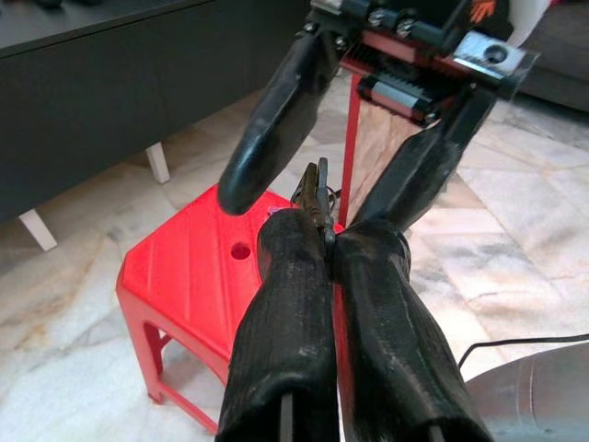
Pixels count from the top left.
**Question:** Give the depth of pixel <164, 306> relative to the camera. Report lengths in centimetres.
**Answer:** Depth: 47.0 cm.

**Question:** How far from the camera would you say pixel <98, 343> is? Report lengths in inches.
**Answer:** Looks like 34.6 in.

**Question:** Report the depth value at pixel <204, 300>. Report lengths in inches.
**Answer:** It's roughly 18.7 in from the lens.

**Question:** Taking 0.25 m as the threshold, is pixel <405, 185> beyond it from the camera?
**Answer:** No.

